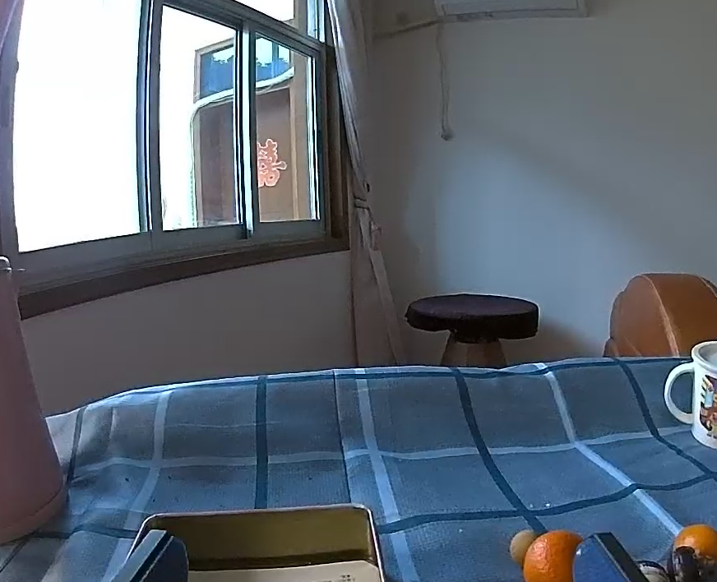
Of the spot at (158,34) and the spot at (664,347), the one with the larger depth is the spot at (158,34).
The spot at (314,87) appears at a camera distance of 2.41m.
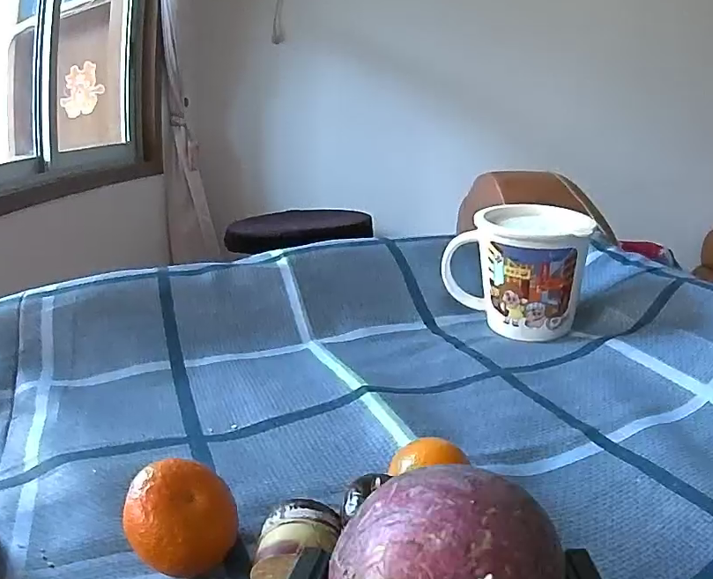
Of the spot at (91,248) and the spot at (329,343), the one with the larger depth is the spot at (91,248).
The spot at (701,302) appears at a camera distance of 0.37m.
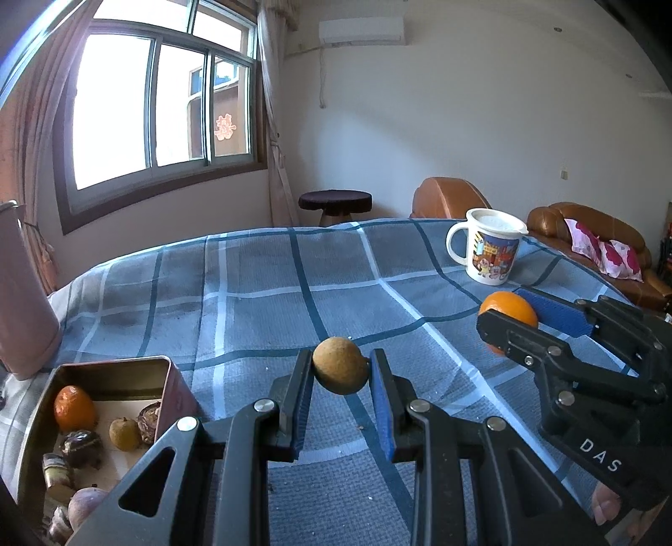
Of the spot at (479,379) and the spot at (332,159), the one with the larger depth is the spot at (332,159).
The spot at (128,182) appears at a camera distance of 0.88m.
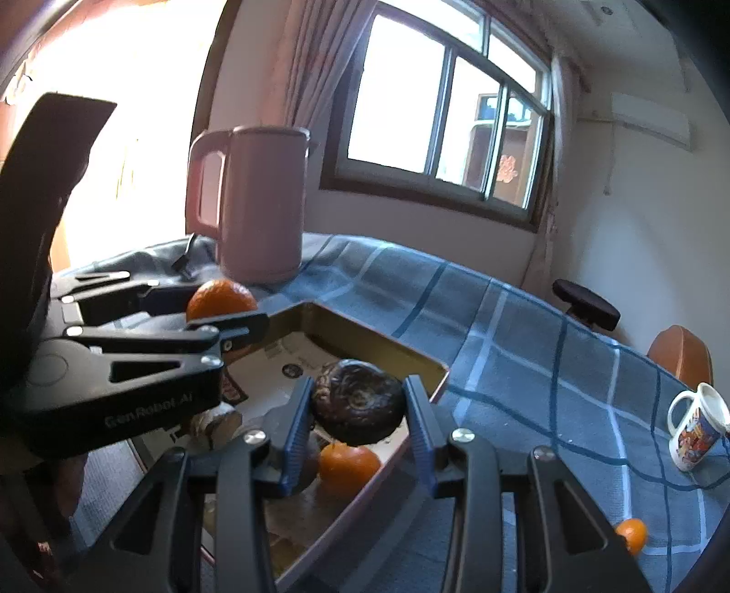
Of the spot at (536,184) and the spot at (446,285), the one with the larger depth is the spot at (536,184).
The spot at (275,417) appears at a camera distance of 0.09m.
